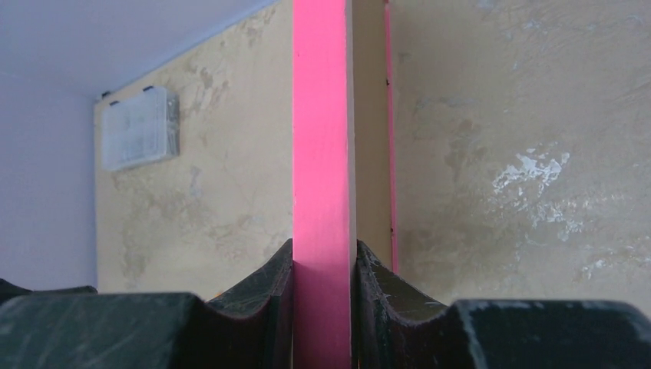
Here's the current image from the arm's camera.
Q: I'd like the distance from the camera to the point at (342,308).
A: about 10.1 cm
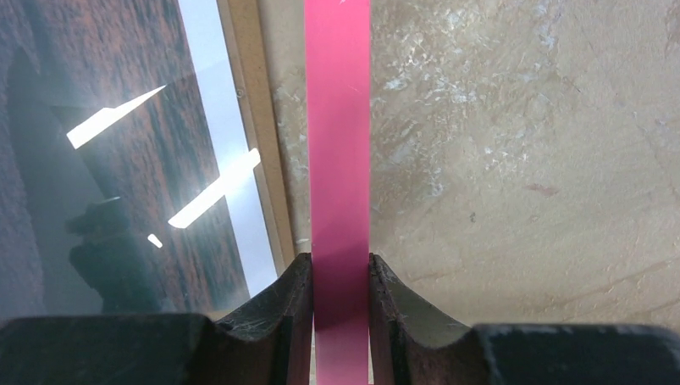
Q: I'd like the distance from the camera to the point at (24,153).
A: about 17.3 cm
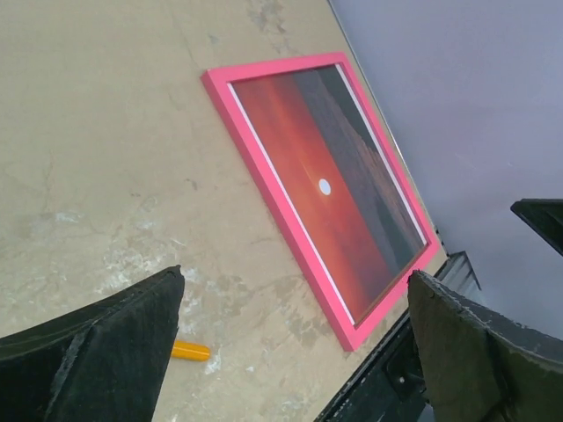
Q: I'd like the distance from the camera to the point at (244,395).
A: about 42.9 cm
